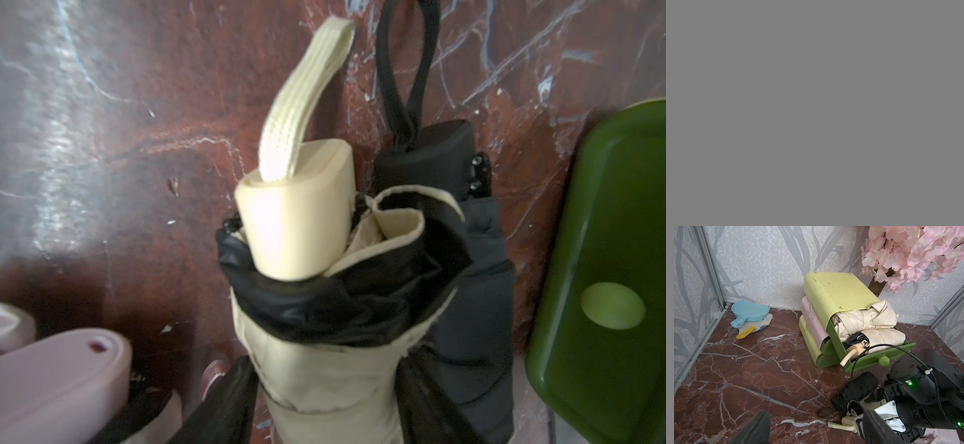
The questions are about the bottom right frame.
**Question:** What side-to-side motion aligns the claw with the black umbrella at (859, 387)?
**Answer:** My estimate is 13.1 centimeters right.

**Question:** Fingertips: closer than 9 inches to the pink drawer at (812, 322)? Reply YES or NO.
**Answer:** NO.

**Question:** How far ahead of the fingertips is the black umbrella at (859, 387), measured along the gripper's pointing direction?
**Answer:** About 23.7 centimeters, forward only.

